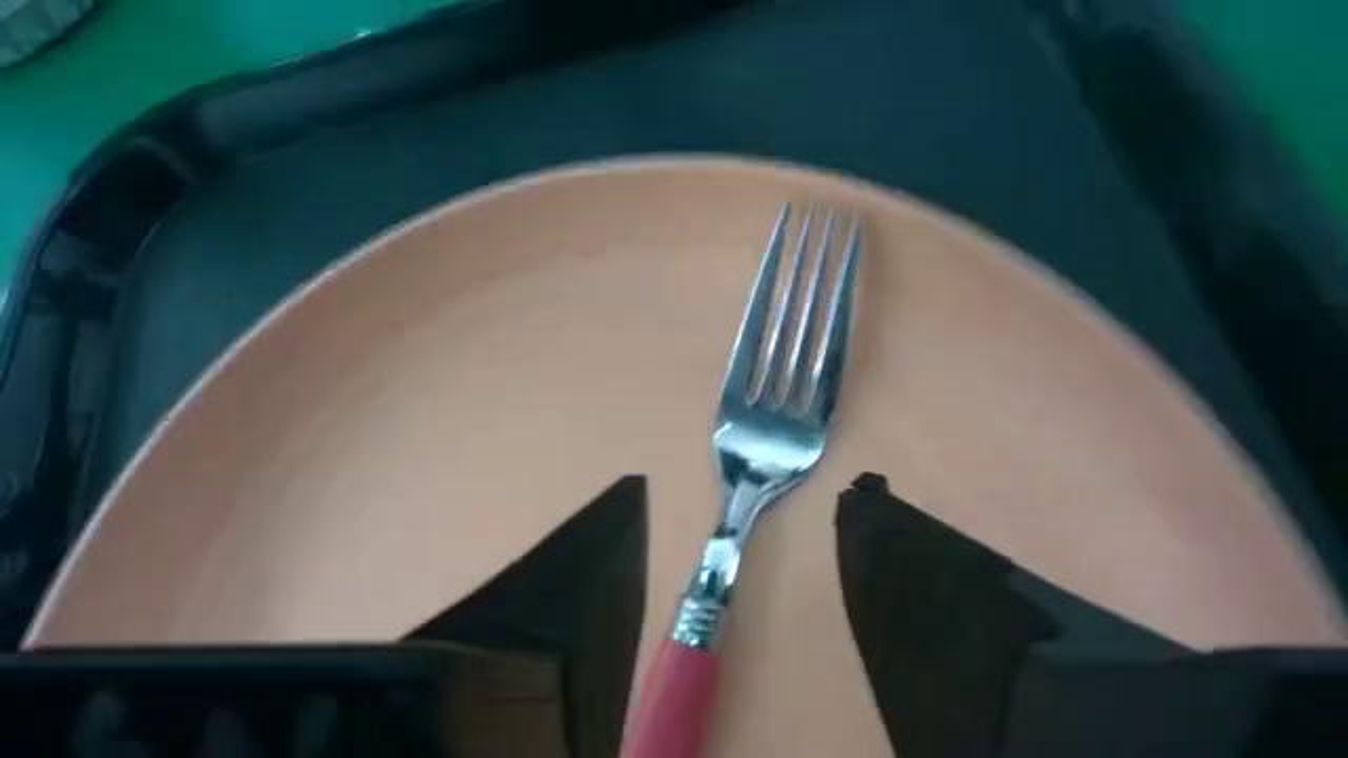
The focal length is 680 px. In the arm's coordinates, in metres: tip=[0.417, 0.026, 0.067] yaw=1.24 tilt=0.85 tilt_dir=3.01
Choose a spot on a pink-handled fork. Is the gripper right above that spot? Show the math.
Pink-handled fork: pixel (780, 358)
Spot straight below the gripper: (782, 585)
Gap right in the image: about 0.005 m
Gap up in the image: about 0.053 m
Image right, in the arm's axes = (cos(yaw), sin(yaw)) = (cos(1.24), sin(1.24)) = (0.325, 0.946)
Image up, in the arm's axes = (-sin(yaw), cos(yaw)) = (-0.946, 0.325)
Move = gap right * image right + gap up * image up = 0.005 * (0.325, 0.946) + 0.053 * (-0.946, 0.325) = (-0.049, 0.022) m
Goal = tip + move = (0.417, 0.026) + (-0.049, 0.022) = (0.368, 0.048) m
Distance to move = sqrt((-0.049)^2 + 0.022^2) = 0.054 m
Lined up (within 0.02 m)? 0.054 >= 0.02, so no
